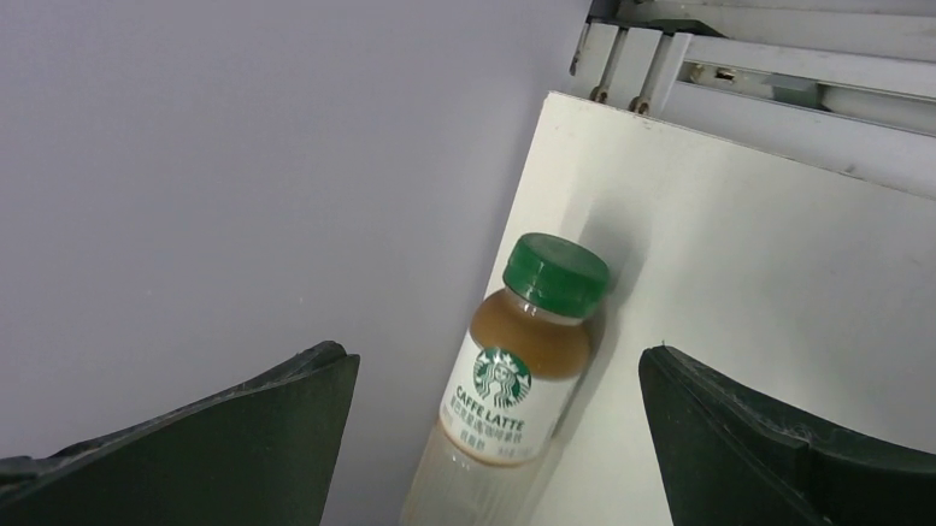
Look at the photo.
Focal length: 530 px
Query: From the camera's view, which side of the green-capped latte bottle @ column 518, row 409 faces away from the metal rail @ column 820, row 71, left or right, so a sideways reach there won't hit the metal rail @ column 820, row 71?
[A] left
[B] right
Result: [A]
Query: With x growing to the right, is centre_x minus the metal rail @ column 820, row 71's x less than zero?
[A] no
[B] yes
Result: [B]
